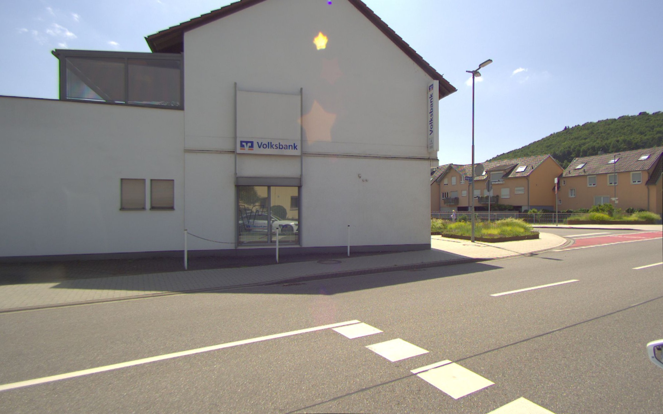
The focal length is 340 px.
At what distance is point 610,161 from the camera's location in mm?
47560

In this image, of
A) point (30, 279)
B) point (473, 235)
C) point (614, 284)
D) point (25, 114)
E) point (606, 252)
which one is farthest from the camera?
point (473, 235)

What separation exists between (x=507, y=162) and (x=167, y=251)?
2289 inches

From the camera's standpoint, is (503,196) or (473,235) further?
(503,196)

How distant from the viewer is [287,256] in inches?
422

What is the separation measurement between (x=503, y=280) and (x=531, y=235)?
12.3 m

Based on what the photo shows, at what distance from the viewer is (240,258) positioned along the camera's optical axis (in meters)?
10.4

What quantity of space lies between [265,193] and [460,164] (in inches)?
2344

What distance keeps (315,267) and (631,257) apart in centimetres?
1000

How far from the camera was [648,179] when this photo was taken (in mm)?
42663

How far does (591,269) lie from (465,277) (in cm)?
381

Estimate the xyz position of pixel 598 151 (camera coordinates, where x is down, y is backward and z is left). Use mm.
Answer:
(-8380, -51545, -40116)

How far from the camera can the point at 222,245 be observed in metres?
11.0

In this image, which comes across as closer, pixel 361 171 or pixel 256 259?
pixel 256 259

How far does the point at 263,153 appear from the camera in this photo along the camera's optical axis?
11315 mm

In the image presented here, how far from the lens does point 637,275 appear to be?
7.89m

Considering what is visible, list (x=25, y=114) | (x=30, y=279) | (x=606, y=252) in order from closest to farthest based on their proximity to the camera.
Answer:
(x=30, y=279)
(x=25, y=114)
(x=606, y=252)

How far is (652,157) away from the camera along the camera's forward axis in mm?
43822

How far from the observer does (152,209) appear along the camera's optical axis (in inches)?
415

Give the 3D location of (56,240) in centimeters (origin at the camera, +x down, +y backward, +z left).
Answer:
(86, -983, 804)

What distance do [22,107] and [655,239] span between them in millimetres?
25134

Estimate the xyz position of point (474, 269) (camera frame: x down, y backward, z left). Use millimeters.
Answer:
(1506, -8916, -3697)
